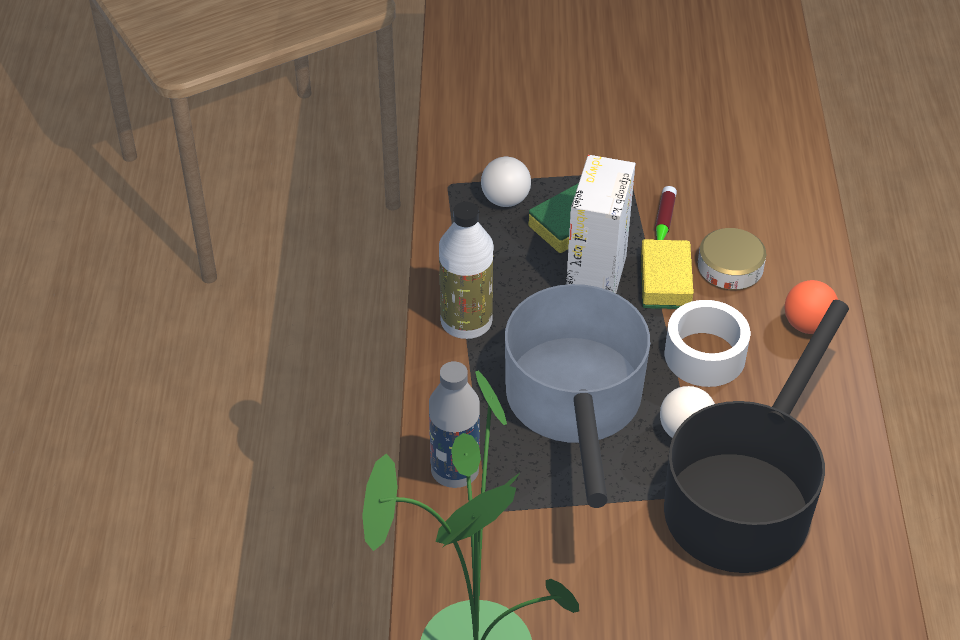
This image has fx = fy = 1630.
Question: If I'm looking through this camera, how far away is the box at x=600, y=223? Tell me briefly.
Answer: The camera sees the box at x=600, y=223 at a depth of 196cm.

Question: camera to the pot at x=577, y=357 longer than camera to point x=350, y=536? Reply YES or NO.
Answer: NO.

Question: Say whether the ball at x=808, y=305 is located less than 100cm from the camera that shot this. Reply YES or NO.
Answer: NO.

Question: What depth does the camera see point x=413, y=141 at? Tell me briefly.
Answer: Point x=413, y=141 lies at roughly 323cm from the camera.

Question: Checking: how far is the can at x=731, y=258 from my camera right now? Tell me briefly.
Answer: The can at x=731, y=258 is at a depth of 208cm.

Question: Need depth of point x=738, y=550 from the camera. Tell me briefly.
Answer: The camera sees point x=738, y=550 at a depth of 177cm.

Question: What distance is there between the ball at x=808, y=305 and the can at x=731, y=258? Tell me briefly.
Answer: Straight-line distance, the ball at x=808, y=305 to the can at x=731, y=258: 13cm.

